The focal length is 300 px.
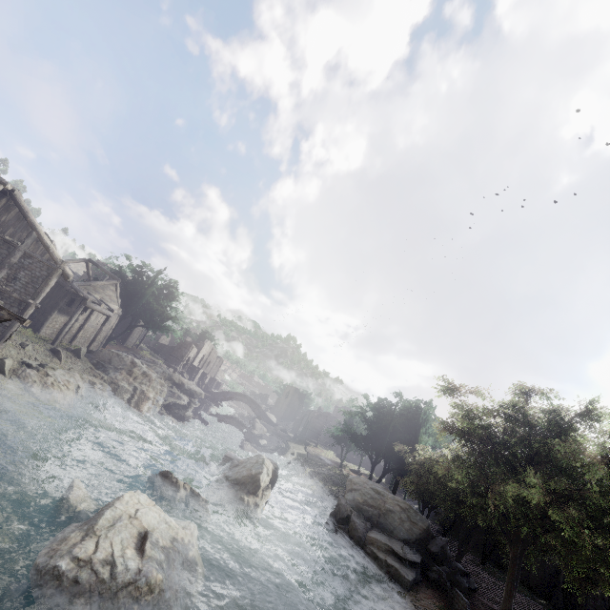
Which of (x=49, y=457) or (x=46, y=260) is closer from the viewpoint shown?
(x=49, y=457)

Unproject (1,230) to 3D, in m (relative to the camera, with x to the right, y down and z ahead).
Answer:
(-20.22, -4.98, 20.31)

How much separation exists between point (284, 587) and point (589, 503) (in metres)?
13.3

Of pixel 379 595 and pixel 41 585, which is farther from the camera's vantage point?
pixel 379 595

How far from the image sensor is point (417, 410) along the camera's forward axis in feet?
119

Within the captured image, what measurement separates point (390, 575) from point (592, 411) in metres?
14.1

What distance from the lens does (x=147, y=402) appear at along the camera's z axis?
31.8 meters

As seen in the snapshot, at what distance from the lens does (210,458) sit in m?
25.1

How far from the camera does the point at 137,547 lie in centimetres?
951

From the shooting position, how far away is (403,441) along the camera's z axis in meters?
34.6

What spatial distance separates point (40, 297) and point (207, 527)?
18875 mm

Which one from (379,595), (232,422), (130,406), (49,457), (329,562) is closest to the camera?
(49,457)

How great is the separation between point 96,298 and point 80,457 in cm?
2013

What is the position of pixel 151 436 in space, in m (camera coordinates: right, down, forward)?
(-12.93, 11.01, 25.62)

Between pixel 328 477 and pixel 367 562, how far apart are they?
755 inches

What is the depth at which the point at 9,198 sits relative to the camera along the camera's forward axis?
67.4 ft

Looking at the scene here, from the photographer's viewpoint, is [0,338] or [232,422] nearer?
[0,338]

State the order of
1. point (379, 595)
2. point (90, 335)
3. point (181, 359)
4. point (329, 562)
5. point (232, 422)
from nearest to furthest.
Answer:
point (379, 595) < point (329, 562) < point (90, 335) < point (232, 422) < point (181, 359)

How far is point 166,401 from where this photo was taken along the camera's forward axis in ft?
127

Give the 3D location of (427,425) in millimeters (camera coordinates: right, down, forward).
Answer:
(13302, 13095, 33125)

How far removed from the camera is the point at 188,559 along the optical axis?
36.2 ft

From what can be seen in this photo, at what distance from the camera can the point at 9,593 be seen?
24.7ft

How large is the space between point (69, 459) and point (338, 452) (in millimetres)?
65406
